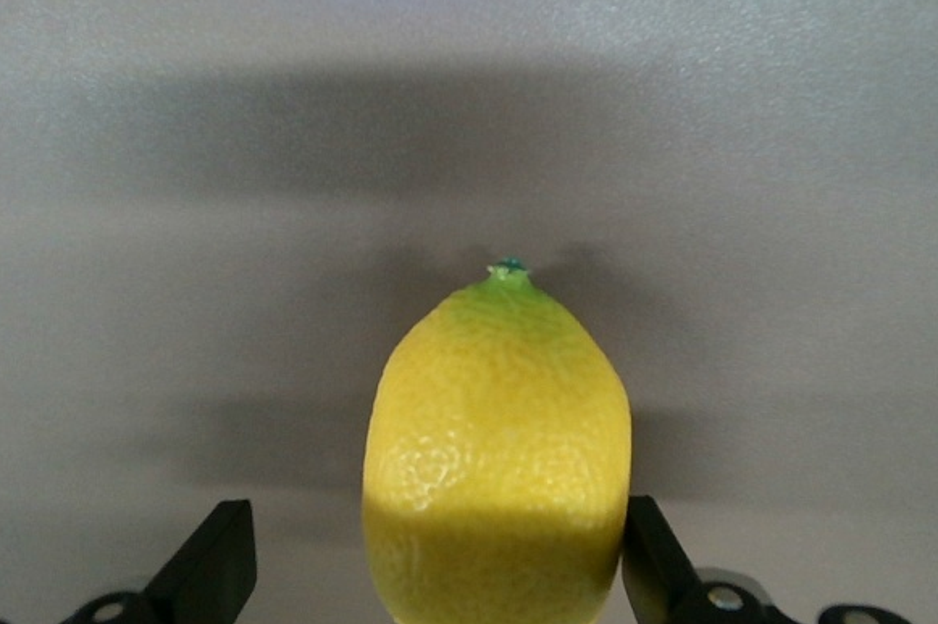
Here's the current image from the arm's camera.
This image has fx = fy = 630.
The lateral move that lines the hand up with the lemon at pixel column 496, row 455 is 14 millimetres right.
